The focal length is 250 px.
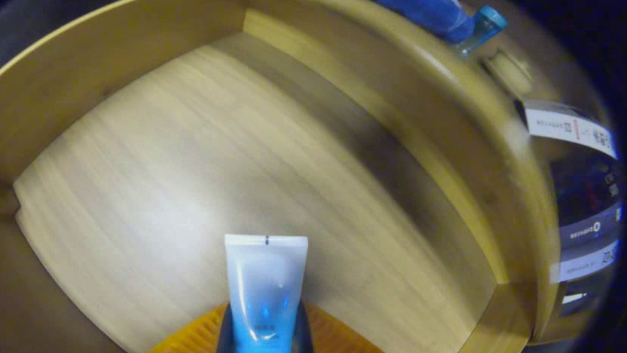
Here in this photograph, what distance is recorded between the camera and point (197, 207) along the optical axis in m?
0.146

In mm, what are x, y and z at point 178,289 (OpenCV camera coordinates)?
(-85, 82, 125)

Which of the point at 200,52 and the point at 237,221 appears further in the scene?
the point at 200,52

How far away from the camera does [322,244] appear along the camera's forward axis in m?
0.163

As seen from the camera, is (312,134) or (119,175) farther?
(312,134)

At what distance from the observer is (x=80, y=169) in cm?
12.5

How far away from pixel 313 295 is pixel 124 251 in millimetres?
137

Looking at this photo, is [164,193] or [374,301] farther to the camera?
[374,301]

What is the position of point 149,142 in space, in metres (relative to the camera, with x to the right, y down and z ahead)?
(-0.115, -0.033, 0.149)

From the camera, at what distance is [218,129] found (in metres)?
0.167

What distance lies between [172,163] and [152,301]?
11.1 cm

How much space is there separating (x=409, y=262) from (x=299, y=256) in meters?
0.118

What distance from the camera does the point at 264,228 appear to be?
155 mm

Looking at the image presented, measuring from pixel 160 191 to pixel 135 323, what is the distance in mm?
111

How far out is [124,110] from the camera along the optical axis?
15.0 centimetres

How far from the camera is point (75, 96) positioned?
0.110 metres

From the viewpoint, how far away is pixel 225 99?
17.7 cm
